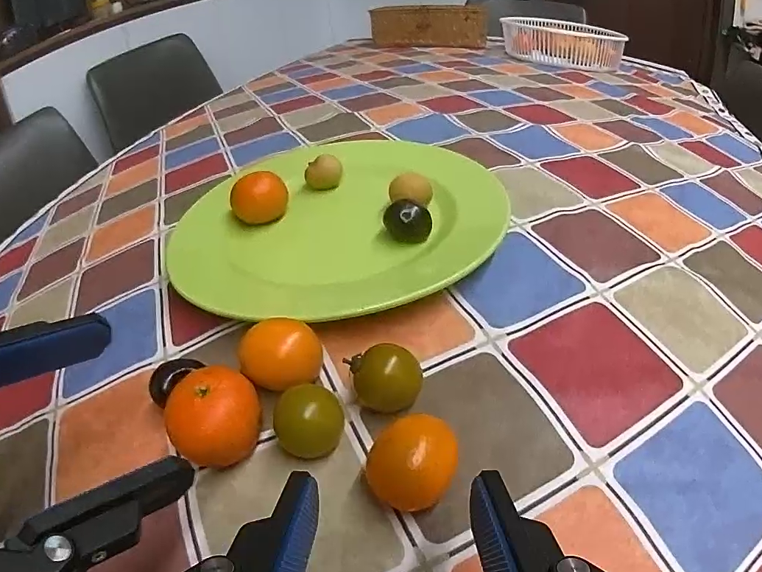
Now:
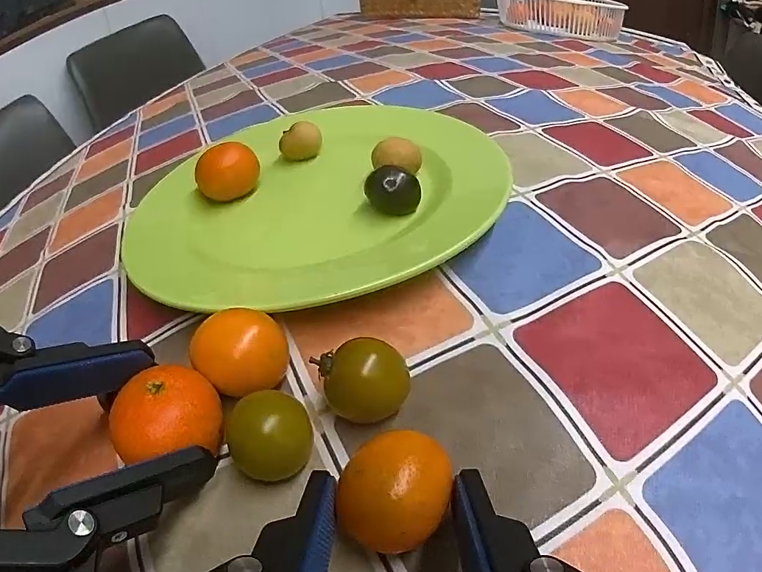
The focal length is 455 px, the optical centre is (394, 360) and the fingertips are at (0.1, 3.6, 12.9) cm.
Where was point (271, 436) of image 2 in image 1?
[311, 420]
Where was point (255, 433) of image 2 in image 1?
[298, 418]
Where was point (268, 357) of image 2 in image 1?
[307, 357]
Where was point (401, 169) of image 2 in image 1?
[415, 203]
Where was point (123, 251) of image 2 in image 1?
[164, 265]
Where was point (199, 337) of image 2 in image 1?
[248, 340]
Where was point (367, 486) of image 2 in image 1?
[387, 459]
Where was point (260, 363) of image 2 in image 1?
[301, 361]
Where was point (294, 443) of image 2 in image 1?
[331, 425]
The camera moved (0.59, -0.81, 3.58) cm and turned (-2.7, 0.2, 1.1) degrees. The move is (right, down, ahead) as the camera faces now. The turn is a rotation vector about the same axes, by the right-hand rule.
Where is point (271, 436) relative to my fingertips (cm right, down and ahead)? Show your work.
Same point in image 1: (311, 420)
Lens distortion: small
Corrected for the turn = (311, 420) rotated by (2.7, -0.2, -1.1) degrees = (311, 400)
Parallax in x = 311 - 271 = 40 px
Pixels from centre = 311 - 394 = -83 px
Depth = (focal length * move right - pixels from centre * move ahead) / parallax = (455 * 0.59 - (-83) * 3.58) / 40 = (268.45 - (-297.14)) / 40 = 565.59 / 40 = 14.1 cm
Right of the camera: about -4.0 cm
Down from the camera: about 2.4 cm
Offset = (right, down, depth) - fingertips = (-4.0, 2.4, 14.1) - (0.1, 3.6, 12.9) = (-4.1, -1.2, 1.2) cm
Between the fingers? maybe
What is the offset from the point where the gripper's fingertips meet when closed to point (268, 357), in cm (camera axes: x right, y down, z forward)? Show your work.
Same point in image 1: (307, 357)
Lens distortion: small
Corrected for the turn = (307, 357) rotated by (2.7, -0.2, -1.1) degrees = (305, 337)
Parallax in x = 305 - 268 = 37 px
Pixels from centre = 305 - 394 = -89 px
Depth = (focal length * move right - pixels from centre * move ahead) / parallax = (455 * 0.59 - (-89) * 3.58) / 37 = (268.45 - (-318.62)) / 37 = 587.07 / 37 = 15.9 cm
Right of the camera = (x - centre x) * depth / focal length = (268 - 394) * 15.9 / 455 = -4.4 cm
Down from the camera = (y - centre y) * depth / focal length = (357 - 360) * 15.9 / 455 = -0.1 cm
Offset = (right, down, depth) - fingertips = (-4.4, -0.1, 15.9) - (0.1, 3.6, 12.9) = (-4.5, -3.7, 3.0) cm
Between the fingers? no
